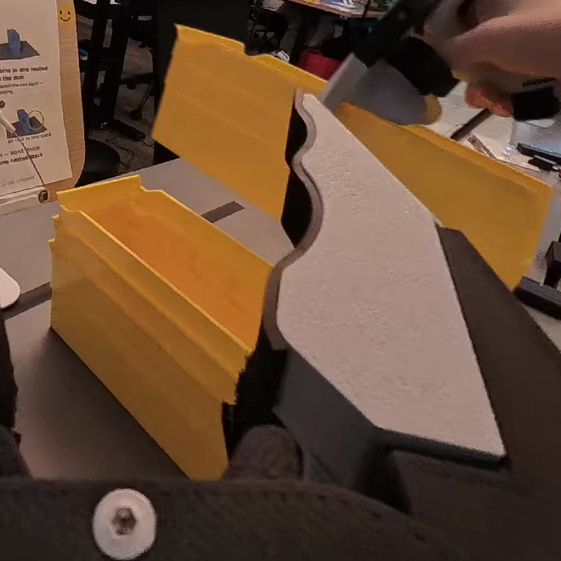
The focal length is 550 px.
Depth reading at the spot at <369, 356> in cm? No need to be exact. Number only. 8
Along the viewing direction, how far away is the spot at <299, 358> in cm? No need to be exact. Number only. 8
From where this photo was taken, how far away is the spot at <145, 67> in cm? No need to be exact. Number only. 370
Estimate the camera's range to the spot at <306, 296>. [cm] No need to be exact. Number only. 8
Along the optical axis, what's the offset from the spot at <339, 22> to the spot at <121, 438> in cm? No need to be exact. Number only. -429
